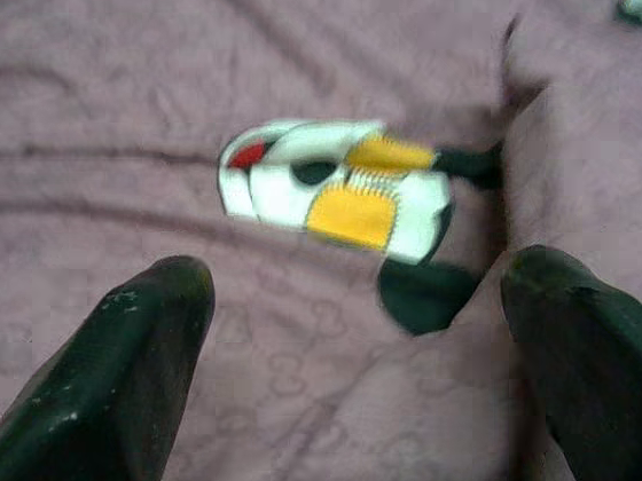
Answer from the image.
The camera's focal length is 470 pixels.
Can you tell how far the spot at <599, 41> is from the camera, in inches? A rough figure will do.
around 12 in
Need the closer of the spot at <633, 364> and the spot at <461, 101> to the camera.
the spot at <633, 364>
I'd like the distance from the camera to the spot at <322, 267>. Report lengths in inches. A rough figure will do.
around 7 in
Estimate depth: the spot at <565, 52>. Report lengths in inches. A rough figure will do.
around 11 in
